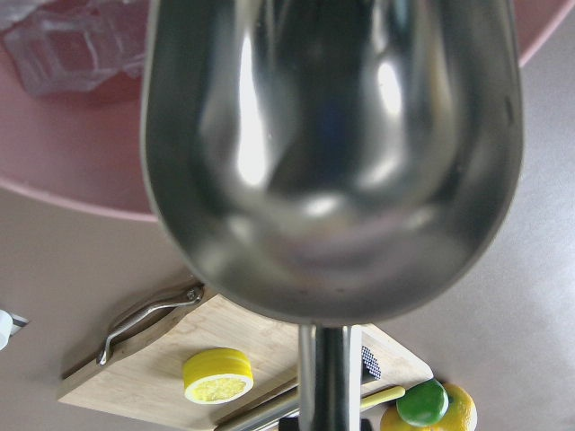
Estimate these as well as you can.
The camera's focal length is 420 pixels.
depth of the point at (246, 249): 0.13 m
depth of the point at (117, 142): 0.15 m
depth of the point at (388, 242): 0.13 m
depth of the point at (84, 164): 0.14 m
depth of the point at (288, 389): 0.43 m
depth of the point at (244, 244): 0.13 m
